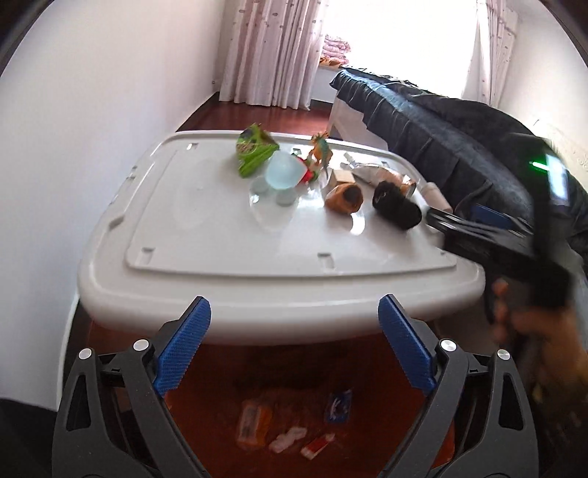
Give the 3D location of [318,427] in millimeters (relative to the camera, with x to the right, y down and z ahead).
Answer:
(49, 421, 374)

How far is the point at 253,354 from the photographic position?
34.6cm

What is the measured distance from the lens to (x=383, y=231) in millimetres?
343

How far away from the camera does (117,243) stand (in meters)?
0.232

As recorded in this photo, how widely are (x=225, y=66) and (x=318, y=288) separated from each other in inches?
78.43

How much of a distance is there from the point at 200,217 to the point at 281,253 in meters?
0.124

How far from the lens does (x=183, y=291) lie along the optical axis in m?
0.216

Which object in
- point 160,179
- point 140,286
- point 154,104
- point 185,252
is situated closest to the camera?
point 140,286

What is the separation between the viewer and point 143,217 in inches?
10.60

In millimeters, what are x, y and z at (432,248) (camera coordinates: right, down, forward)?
(234, 15, 337)

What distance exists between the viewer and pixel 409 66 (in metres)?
1.735

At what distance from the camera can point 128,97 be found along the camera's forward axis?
1.657 feet

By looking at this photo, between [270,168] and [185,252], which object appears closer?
[185,252]

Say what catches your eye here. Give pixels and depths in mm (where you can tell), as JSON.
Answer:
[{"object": "dark blanket-covered bed", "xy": [441, 136], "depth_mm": 452}, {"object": "white lid", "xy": [206, 228], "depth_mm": 282}, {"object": "white wall", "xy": [74, 129]}, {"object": "orange cup", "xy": [344, 197], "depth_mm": 339}, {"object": "orange-lined bin", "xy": [368, 360]}, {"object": "green wrapper", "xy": [254, 151], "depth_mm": 367}]

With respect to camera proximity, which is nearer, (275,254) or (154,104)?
(275,254)

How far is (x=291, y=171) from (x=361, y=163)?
0.228 m

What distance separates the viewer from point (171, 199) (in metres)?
0.303

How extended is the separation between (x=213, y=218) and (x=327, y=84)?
2058mm
